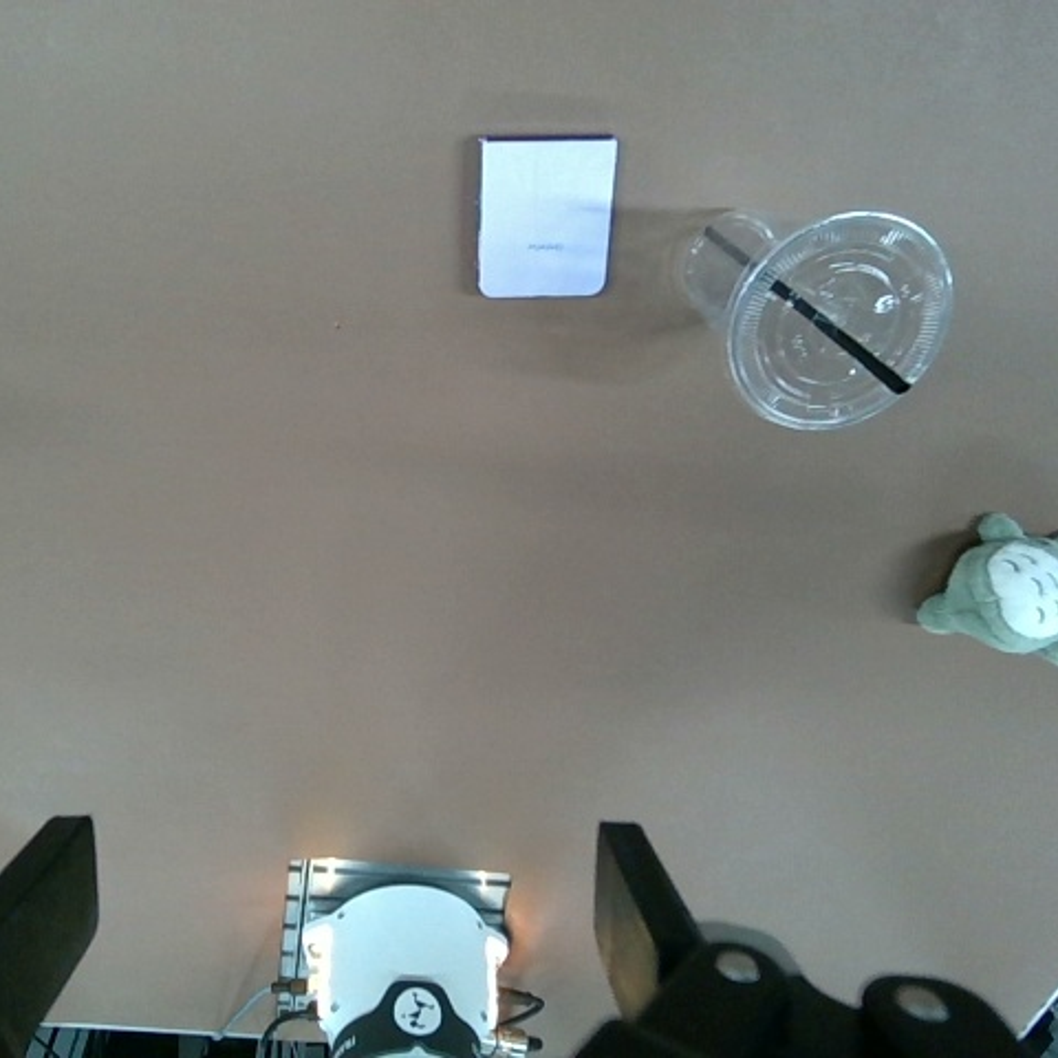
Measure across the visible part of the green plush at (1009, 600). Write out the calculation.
True span ≈ 7.7 cm
Edge pixels: (997, 649), (1027, 536)
Apparent span = √((1027 − 997)² + (649 − 536)²) = 117 px
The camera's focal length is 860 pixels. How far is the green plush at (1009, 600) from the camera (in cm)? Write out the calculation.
Depth = focal length × true span / apparent span = 860 × 7.7 / 117 = 56.6 cm
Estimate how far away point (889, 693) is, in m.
0.660
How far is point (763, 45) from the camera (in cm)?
44.9
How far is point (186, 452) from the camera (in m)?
0.556
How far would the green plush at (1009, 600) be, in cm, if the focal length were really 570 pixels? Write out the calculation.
Depth = focal length × true span / apparent span = 570 × 7.7 / 117 = 37.5 cm
